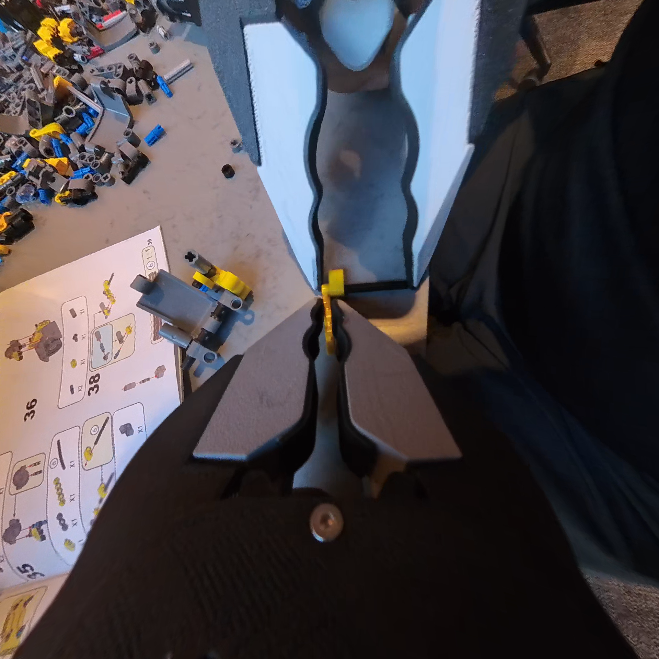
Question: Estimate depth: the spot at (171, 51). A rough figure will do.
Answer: 22 cm

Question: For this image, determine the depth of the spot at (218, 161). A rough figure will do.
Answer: 19 cm

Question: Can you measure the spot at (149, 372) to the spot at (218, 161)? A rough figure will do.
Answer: 15 cm

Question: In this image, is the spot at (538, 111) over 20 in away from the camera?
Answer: nope

